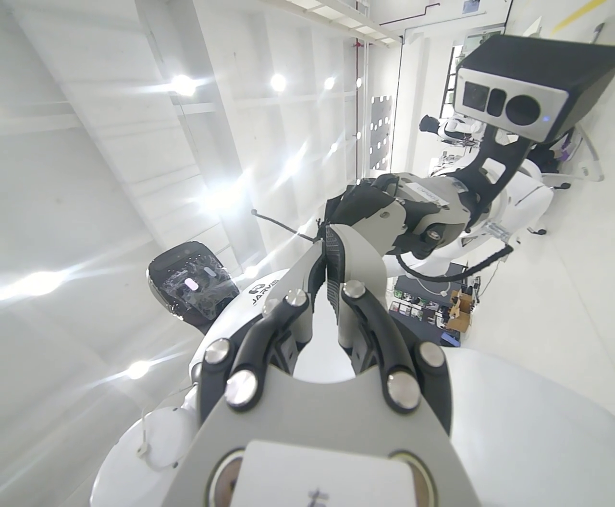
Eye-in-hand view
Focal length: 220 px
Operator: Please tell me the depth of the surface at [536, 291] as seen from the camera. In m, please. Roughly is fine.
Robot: about 2.07 m
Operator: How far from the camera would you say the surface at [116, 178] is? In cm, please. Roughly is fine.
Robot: about 341 cm
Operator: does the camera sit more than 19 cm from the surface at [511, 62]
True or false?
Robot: false
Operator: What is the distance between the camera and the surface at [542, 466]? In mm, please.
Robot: about 227 mm
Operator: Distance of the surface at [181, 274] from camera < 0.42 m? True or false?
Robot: false
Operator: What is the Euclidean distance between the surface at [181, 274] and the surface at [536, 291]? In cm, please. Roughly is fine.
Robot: about 288 cm
